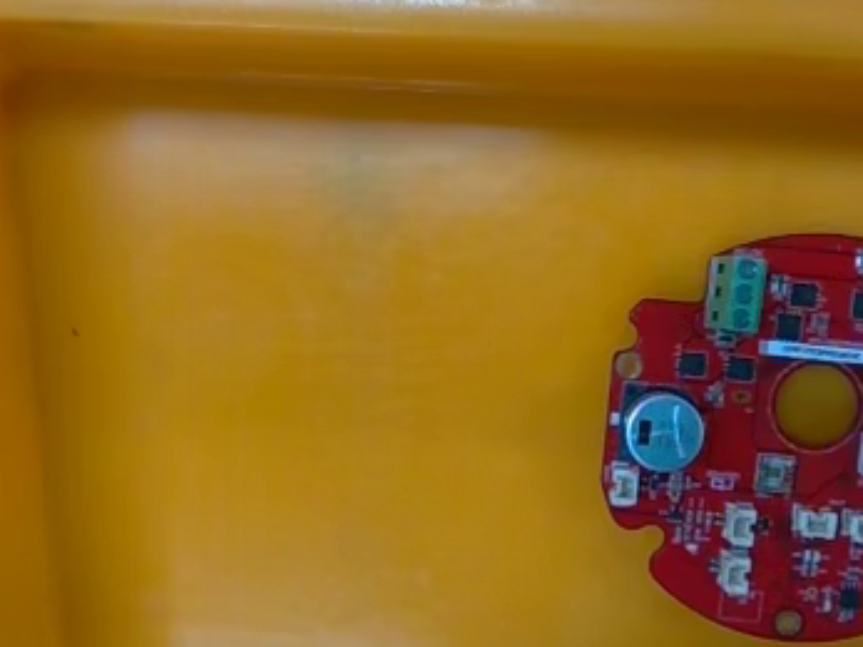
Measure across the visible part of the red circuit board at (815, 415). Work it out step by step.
Real size ≈ 9.1 cm
Edge pixels: (787, 639), (838, 236)
Size in pixels = sqrt((838 - 787)^2 + (639 - 236)^2) = 406 px
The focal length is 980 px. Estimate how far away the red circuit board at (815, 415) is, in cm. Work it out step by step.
Distance = focal length * real size / size in pixels = 980 * 9.1 / 406 = 22.0 cm
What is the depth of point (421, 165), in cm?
21.4
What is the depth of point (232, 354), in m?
0.23
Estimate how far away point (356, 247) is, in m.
0.22
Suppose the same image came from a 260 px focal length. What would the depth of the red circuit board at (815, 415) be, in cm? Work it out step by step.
Distance = focal length * real size / size in pixels = 260 * 9.1 / 406 = 5.8 cm
